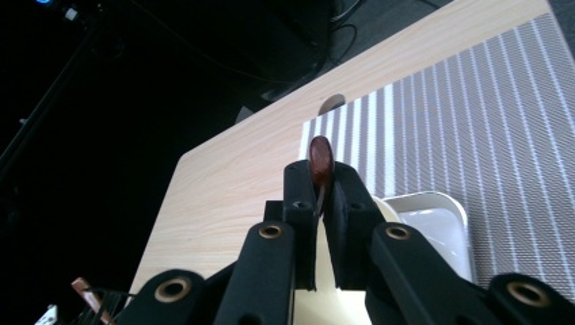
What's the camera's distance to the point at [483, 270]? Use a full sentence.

The estimated depth of the point at [483, 270] from the camera is 216 millimetres.

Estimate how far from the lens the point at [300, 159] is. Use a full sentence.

The point at [300, 159] sits 437 millimetres from the camera.

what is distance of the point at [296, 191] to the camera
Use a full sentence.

The distance between the lens and the point at [296, 191] is 87 millimetres.

